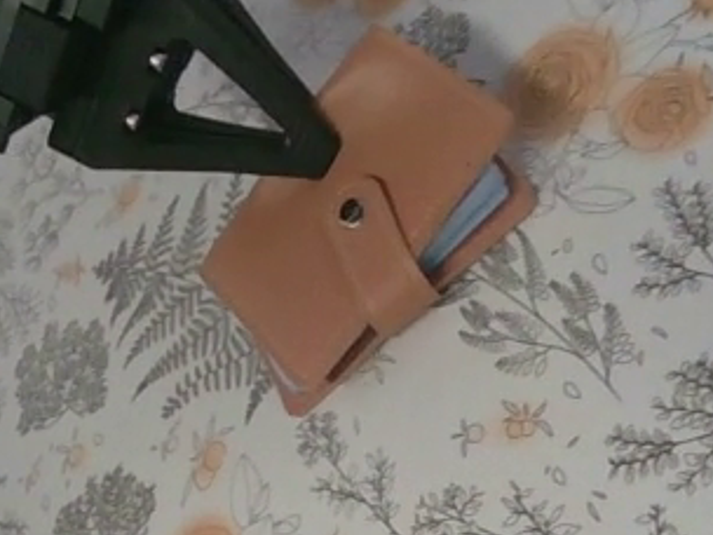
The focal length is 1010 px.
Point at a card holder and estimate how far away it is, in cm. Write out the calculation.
Location: (313, 271)
Edge pixels: (242, 321), (483, 91)
Size in the image = sqrt((483 - 242)^2 + (321 - 91)^2) = 333 px
Actual size: about 10.6 cm
Depth = focal length * actual size / size in the image = 1010 * 10.6 / 333 = 32.2 cm
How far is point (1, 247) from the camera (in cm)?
50.7
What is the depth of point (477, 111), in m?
0.296
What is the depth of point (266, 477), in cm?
32.9
